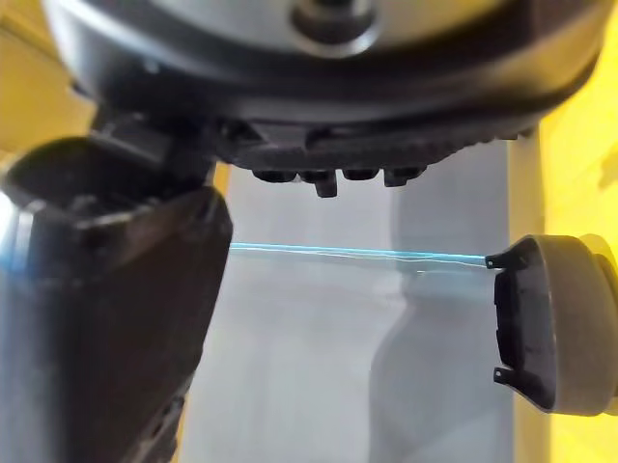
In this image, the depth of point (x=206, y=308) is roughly 7 centimeters.
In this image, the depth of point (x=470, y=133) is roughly 5 centimeters.
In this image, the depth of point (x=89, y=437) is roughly 5 centimeters.
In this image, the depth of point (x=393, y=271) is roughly 95 centimeters.
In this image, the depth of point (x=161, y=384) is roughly 6 centimeters.
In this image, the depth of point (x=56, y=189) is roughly 4 centimeters.
